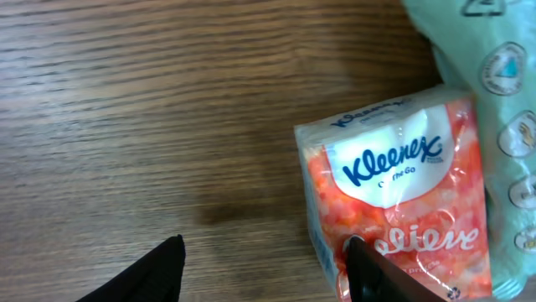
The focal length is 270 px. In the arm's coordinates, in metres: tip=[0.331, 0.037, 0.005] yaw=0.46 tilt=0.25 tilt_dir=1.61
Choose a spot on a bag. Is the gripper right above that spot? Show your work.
Bag: pixel (479, 30)
Going straight down, the gripper lands at: (260, 225)
Gap right in the picture ≈ 0.058 m
Gap up in the picture ≈ 0.070 m
Picture right, in the arm's axes = (cos(yaw), sin(yaw)) = (cos(0.46), sin(0.46)) = (0.896, 0.444)
Picture up, in the arm's axes = (-sin(yaw), cos(yaw)) = (-0.444, 0.896)
Move = gap right * picture right + gap up * picture up = 0.058 * (0.896, 0.444) + 0.070 * (-0.444, 0.896) = (0.021, 0.088) m
Target = tip + move = (0.331, 0.037) + (0.021, 0.088) = (0.352, 0.125) m
Distance to move = sqrt(0.021^2 + 0.088^2) = 0.090 m
Lined up (within 0.02 m)? 0.090 >= 0.02, so no
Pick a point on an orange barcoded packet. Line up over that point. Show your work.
Orange barcoded packet: pixel (389, 154)
Going straight down, the gripper lands at: (260, 225)
Gap right in the picture ≈ 0.037 m
Gap up in the picture ≈ 0.035 m
Picture right, in the arm's axes = (cos(yaw), sin(yaw)) = (cos(0.46), sin(0.46)) = (0.896, 0.444)
Picture up, in the arm's axes = (-sin(yaw), cos(yaw)) = (-0.444, 0.896)
Move = gap right * picture right + gap up * picture up = 0.037 * (0.896, 0.444) + 0.035 * (-0.444, 0.896) = (0.018, 0.048) m
Target = tip + move = (0.331, 0.037) + (0.018, 0.048) = (0.349, 0.085) m
Distance to move = sqrt(0.018^2 + 0.048^2) = 0.051 m
Lined up before the move (within 0.02 m)? 0.051 >= 0.02, so no
